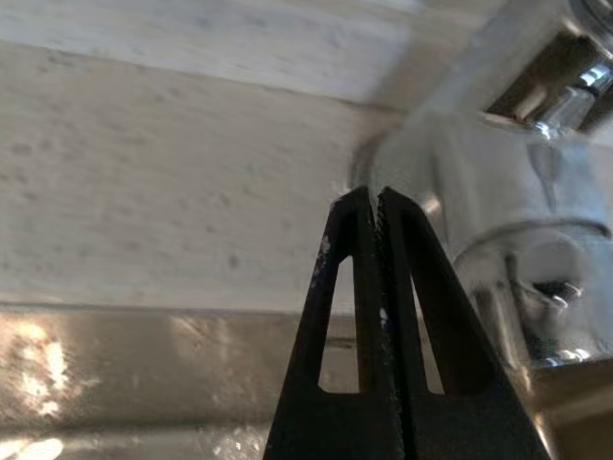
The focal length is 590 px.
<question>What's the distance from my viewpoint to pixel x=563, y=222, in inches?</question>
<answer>6.4</answer>
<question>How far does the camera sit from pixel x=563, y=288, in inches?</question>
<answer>6.2</answer>
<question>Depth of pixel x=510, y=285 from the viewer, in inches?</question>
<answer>6.4</answer>
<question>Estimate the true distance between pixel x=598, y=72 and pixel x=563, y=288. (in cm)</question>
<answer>5.9</answer>
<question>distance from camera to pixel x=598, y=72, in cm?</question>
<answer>15.8</answer>
